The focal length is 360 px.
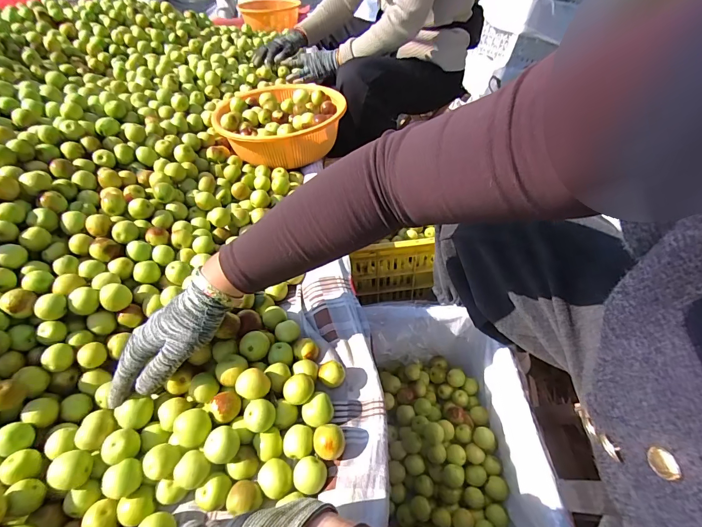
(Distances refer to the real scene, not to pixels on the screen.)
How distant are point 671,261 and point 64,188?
2.364 feet

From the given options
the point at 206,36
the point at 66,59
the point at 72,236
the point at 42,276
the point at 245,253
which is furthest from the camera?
the point at 206,36

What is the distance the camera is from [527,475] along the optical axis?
49.9 centimetres

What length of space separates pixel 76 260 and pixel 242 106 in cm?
45.9

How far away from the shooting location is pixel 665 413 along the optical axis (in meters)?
0.198

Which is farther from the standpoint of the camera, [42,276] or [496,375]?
[496,375]

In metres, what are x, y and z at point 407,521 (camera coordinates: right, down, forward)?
(0.089, 0.412, 0.576)

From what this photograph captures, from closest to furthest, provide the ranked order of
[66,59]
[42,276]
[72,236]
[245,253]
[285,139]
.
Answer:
[245,253] < [42,276] < [72,236] < [285,139] < [66,59]

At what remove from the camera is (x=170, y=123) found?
28.38 inches

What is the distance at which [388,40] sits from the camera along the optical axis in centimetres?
93.9

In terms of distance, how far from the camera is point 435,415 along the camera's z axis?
66.4 centimetres

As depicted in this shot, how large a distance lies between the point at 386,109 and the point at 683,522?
3.276 feet

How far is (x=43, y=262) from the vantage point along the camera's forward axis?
0.490 metres

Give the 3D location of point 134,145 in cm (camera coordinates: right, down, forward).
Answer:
(-40.2, -21.9, 66.9)

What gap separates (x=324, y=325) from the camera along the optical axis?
0.495 m

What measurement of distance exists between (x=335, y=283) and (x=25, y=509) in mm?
393

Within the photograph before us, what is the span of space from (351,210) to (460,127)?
0.120m

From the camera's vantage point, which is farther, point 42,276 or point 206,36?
point 206,36

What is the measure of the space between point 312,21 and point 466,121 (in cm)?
105.8

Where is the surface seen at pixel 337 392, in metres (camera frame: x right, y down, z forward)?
(-0.016, 0.156, 0.433)

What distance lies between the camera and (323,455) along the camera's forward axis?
0.363m

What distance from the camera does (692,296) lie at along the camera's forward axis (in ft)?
0.596

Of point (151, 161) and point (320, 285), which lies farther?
point (151, 161)
